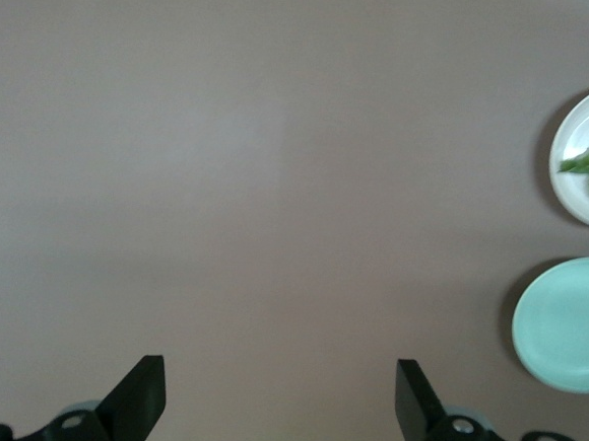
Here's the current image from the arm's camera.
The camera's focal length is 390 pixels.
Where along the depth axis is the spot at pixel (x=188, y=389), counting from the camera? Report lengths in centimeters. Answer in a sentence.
From the lens, the spot at pixel (x=188, y=389) is about 66.5cm away.

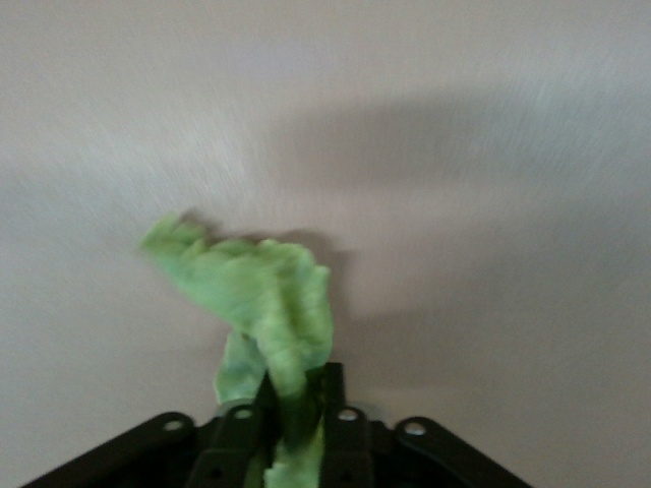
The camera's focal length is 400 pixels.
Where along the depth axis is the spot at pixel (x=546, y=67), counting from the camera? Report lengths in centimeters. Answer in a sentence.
From the lens, the spot at pixel (x=546, y=67) is about 14.2cm away.

